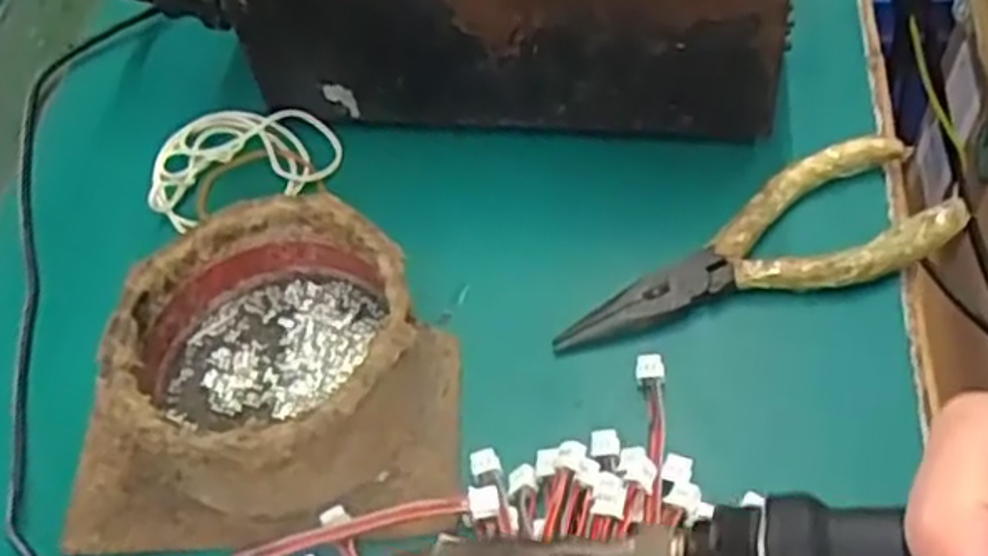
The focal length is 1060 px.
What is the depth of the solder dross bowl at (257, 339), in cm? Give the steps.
Edges: (106, 328), (415, 326)
Actual size parallel to the image plane ≈ 8.8 cm
Size in the image = √((415 − 106)² + (328 − 326)²) = 309 px
Depth = focal length × actual size ÷ size in the image = 1060 × 8.8 ÷ 309 = 30.2 cm
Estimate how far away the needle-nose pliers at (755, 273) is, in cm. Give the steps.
Edges: (552, 341), (966, 205)
Actual size parallel to the image plane ≈ 13.7 cm
Size in the image = √((966 − 552)² + (341 − 205)²) = 436 px
Depth = focal length × actual size ÷ size in the image = 1060 × 13.7 ÷ 436 = 33.3 cm
